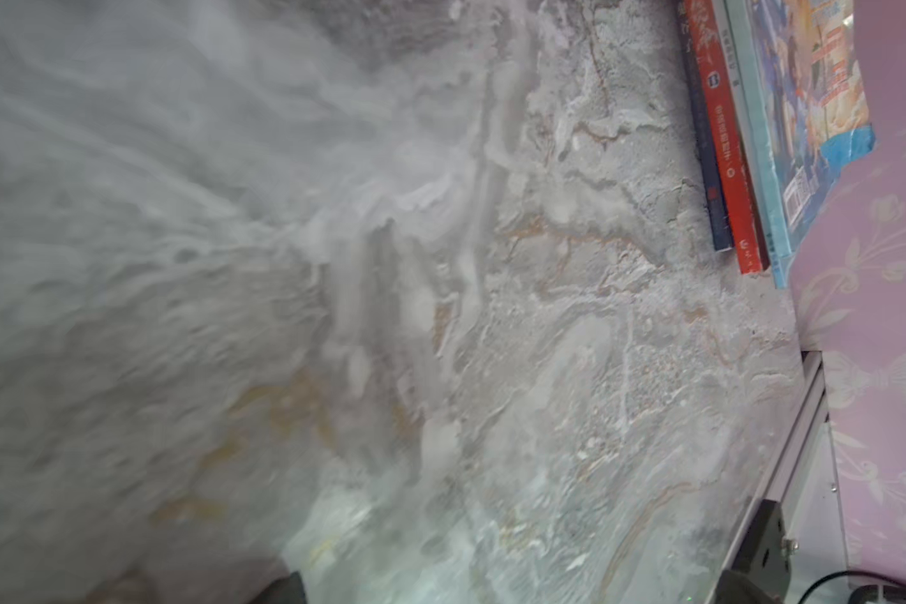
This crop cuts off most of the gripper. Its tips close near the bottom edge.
To aim the arm at the book seen at (699,2), jog it 10 centimeters right and 14 centimeters up.
In camera coordinates, the book seen at (699,2) has a depth of 22 centimeters.
